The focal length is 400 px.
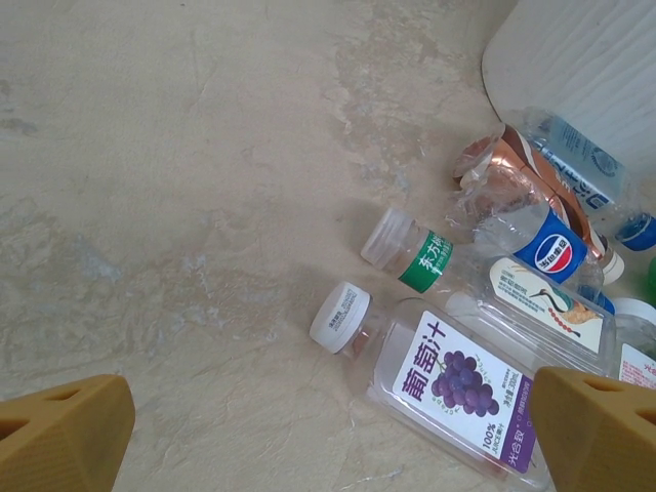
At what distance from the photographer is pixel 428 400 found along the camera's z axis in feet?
0.708

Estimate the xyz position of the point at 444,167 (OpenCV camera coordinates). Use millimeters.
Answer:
(105, -66, 348)

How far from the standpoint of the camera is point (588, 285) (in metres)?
0.276

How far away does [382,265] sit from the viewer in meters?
0.263

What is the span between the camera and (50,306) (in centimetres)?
20.8

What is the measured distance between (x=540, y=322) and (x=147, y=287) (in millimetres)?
232

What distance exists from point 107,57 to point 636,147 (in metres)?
0.426

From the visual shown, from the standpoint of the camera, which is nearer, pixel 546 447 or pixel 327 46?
pixel 546 447

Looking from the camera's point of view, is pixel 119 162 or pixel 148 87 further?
pixel 148 87

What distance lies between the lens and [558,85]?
341 millimetres

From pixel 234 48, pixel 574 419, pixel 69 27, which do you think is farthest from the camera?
pixel 234 48

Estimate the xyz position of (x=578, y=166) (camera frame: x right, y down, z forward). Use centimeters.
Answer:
(21.0, -6.3, 32.6)

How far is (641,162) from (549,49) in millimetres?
131

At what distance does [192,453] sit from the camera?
20.5 centimetres

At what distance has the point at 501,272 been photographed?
9.68 inches

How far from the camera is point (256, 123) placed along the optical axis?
0.980 ft

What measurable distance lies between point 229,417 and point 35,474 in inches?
6.28
